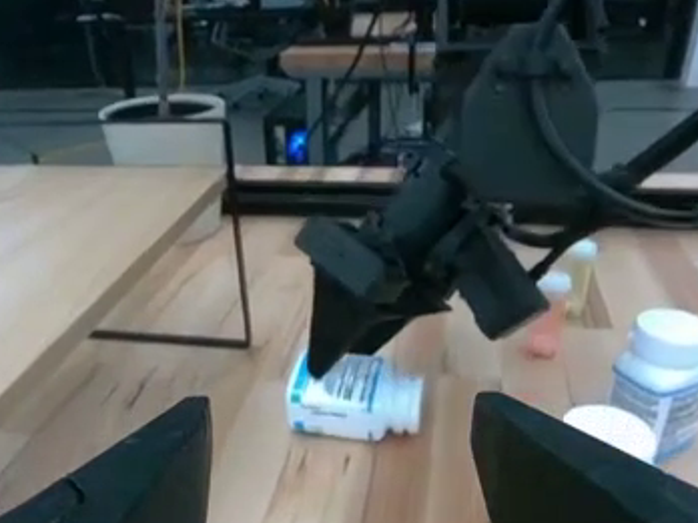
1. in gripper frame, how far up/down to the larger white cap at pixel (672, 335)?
down 77 mm
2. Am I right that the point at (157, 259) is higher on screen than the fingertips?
yes
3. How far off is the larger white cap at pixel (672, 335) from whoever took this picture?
352 mm
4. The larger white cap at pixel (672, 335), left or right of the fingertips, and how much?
right 203 mm
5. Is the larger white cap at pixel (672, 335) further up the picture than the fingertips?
yes
